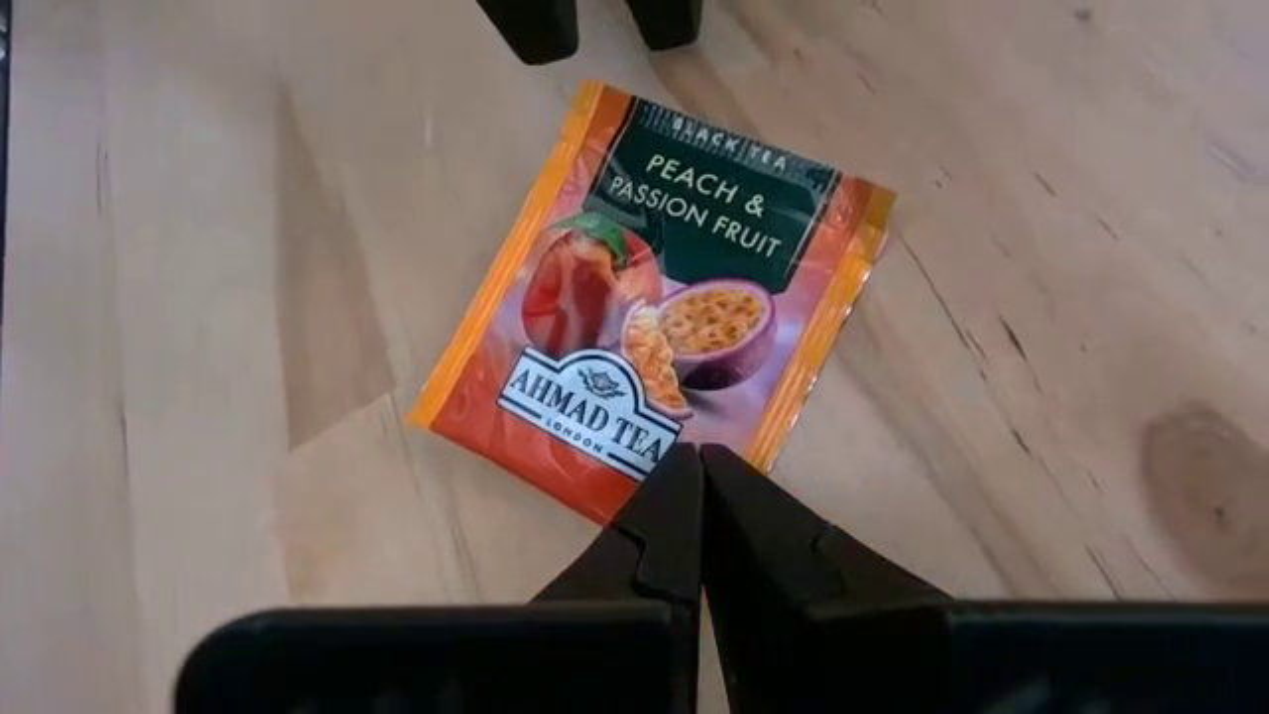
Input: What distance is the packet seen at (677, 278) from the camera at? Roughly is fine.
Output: 11 cm
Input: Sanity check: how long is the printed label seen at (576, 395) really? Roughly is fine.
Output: 3 cm
